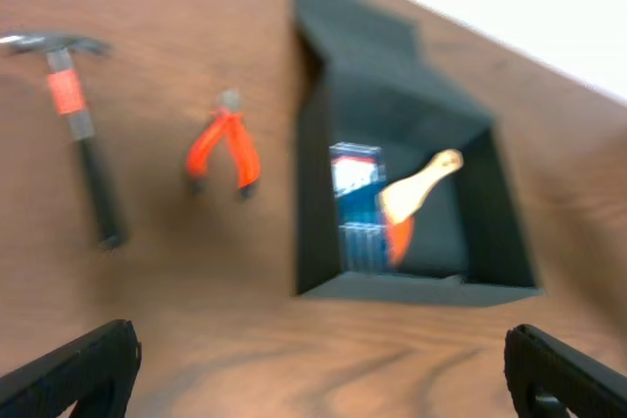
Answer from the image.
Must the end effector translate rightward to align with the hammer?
no
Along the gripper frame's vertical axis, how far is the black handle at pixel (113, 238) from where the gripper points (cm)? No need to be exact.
down by 6 cm
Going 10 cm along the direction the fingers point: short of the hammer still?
yes
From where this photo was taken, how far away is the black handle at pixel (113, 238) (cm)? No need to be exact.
approx. 25 cm
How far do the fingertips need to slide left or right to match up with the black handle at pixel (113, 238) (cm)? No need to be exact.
left by 14 cm
